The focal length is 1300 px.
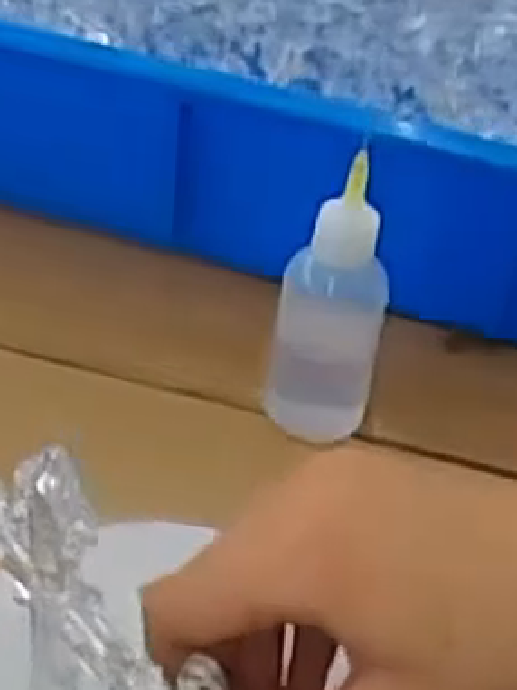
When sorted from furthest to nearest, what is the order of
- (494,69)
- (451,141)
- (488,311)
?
1. (494,69)
2. (488,311)
3. (451,141)

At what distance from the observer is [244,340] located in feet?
1.59

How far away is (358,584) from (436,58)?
1.087 ft

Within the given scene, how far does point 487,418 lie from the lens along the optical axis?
0.48 metres

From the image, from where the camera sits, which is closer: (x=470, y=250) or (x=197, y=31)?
(x=470, y=250)

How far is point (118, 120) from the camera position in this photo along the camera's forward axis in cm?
48.0

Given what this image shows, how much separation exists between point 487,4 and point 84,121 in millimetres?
192

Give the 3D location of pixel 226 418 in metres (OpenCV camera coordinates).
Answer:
(-0.011, 0.026, 0.456)

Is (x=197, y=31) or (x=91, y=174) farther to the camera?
(x=197, y=31)

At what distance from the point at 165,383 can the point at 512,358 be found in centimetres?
13.4

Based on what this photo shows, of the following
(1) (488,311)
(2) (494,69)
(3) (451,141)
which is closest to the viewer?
(3) (451,141)

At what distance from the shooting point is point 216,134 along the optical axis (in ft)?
1.53

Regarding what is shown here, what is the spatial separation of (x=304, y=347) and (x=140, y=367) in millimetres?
66

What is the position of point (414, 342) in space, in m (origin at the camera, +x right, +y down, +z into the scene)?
(0.060, -0.001, 0.502)

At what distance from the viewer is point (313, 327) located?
1.456ft

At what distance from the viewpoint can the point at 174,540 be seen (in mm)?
409

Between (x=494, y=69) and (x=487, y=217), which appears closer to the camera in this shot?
(x=487, y=217)

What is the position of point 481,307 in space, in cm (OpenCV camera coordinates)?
(8.3, -1.4, 48.7)

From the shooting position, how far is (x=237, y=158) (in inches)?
18.63

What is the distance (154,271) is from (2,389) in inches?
3.43

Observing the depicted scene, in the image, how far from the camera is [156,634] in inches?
11.96

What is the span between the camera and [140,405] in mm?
460
